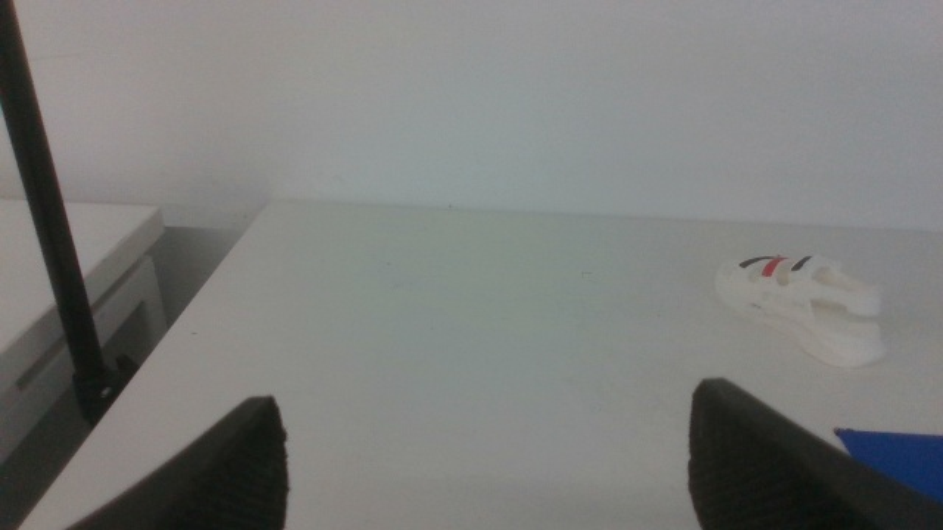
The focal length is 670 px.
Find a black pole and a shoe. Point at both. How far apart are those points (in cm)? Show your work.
Black pole: pixel (44, 221), depth ≈ 42.8 cm
Shoe: pixel (803, 301), depth ≈ 46.2 cm
Difference across the image ≈ 50.4 cm
Depth difference = 46.2 - 42.8 = 3.4 cm
Distance = sqrt(difference across the image^2 + depth difference^2) = sqrt(50.4^2 + 3.4^2) = 50.5 cm
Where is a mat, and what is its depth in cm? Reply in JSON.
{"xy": [902, 457], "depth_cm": 37.1}
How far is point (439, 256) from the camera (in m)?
0.582
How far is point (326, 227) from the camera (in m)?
0.634
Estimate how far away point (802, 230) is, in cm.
66.1
